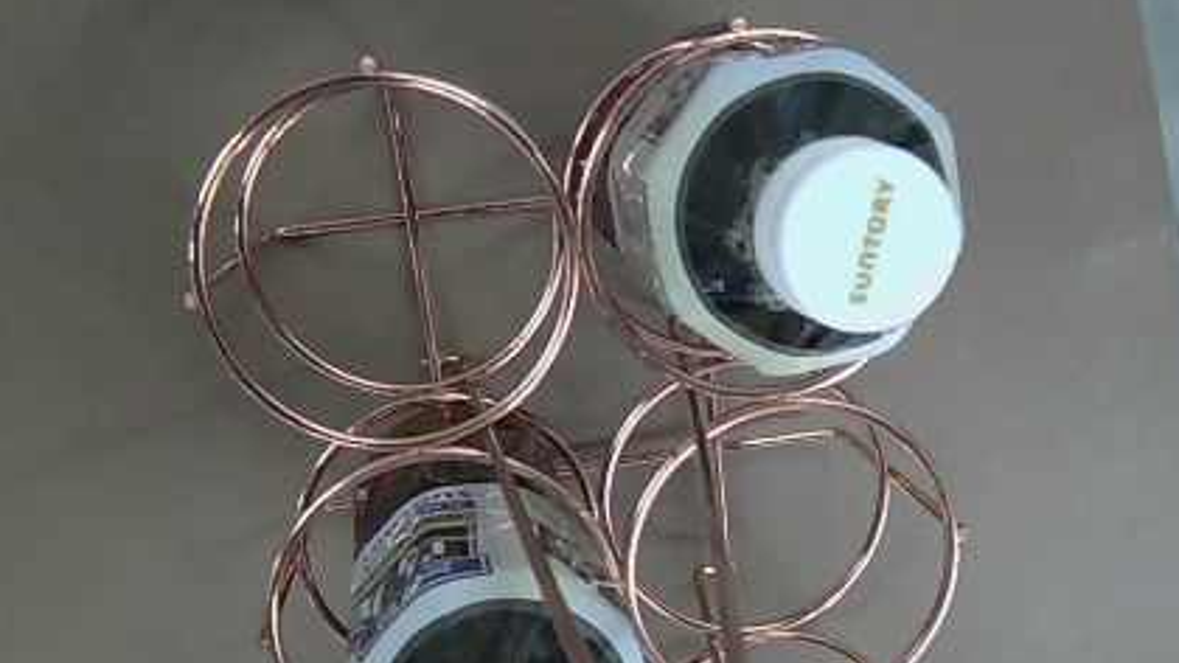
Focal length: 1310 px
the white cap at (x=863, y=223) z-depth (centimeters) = 24
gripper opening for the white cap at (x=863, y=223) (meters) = 0.04
